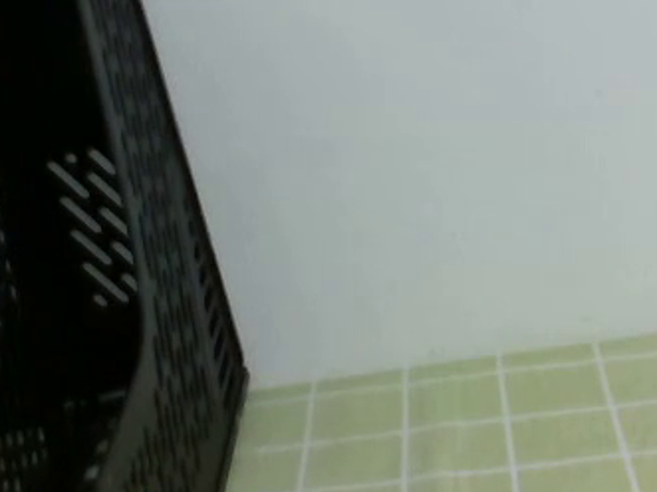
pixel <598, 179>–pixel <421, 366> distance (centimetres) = 11.8
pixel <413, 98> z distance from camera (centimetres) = 51.9
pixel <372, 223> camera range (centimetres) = 54.4
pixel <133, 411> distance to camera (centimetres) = 38.7
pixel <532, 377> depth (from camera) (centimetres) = 53.5
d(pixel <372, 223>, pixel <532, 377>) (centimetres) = 9.9
